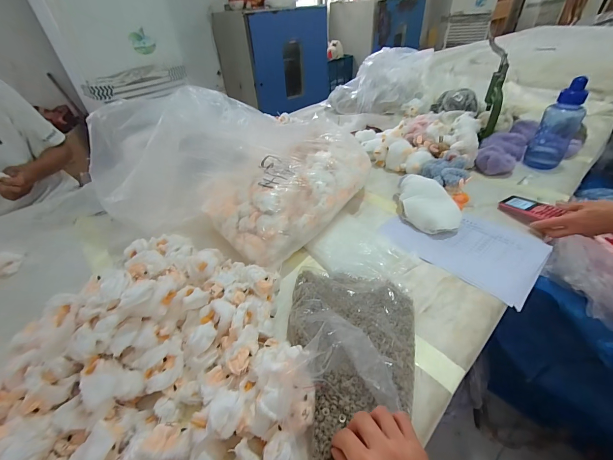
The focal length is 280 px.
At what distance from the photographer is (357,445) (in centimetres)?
28.1

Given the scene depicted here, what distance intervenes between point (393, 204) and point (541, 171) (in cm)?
47.2

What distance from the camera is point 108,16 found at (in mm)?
1541

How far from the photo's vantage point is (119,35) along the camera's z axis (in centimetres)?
162.0

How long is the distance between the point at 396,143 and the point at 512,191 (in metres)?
0.338

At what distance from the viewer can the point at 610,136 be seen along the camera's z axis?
40.77 inches

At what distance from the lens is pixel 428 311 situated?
1.603 ft

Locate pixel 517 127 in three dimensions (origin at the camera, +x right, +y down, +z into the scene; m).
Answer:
(0.726, -0.353, 0.962)

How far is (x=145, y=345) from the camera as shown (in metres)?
0.398

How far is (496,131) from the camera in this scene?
0.946 metres

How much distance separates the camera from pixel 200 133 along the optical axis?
25.16 inches

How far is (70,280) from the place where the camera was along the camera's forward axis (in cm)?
68.4

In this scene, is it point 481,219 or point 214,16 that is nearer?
point 481,219

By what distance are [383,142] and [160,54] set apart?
162.8 centimetres

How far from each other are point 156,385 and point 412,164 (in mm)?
802

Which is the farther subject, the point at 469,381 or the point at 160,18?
the point at 160,18

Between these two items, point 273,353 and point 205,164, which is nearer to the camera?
point 273,353

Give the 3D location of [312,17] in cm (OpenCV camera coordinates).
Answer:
(4.1, -154.2, 202.9)

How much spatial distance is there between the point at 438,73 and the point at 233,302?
170.8cm

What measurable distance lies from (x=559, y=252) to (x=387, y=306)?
58.7 cm

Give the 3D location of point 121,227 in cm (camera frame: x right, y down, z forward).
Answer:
(-44.4, -0.7, 67.2)

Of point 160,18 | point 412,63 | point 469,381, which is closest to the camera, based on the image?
point 469,381

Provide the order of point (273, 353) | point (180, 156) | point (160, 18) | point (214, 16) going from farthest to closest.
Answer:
point (214, 16), point (160, 18), point (180, 156), point (273, 353)
